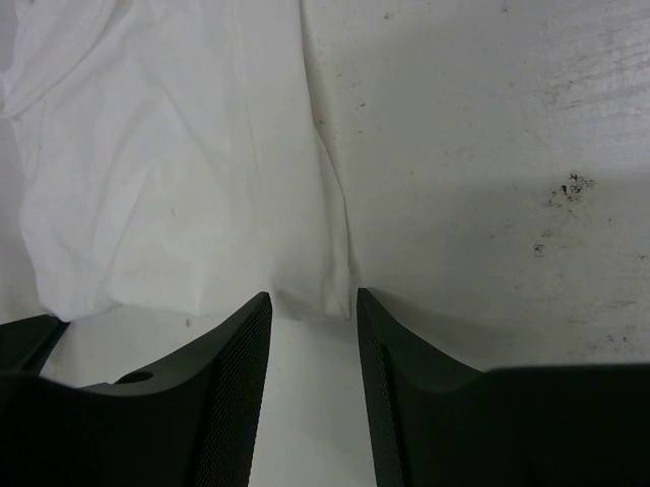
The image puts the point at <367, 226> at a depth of 6 inches.
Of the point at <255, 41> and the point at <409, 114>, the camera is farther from the point at <255, 41>.
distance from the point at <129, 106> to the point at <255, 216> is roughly 5 inches
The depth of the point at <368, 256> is 6 inches.
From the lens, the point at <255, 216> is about 7 inches away.
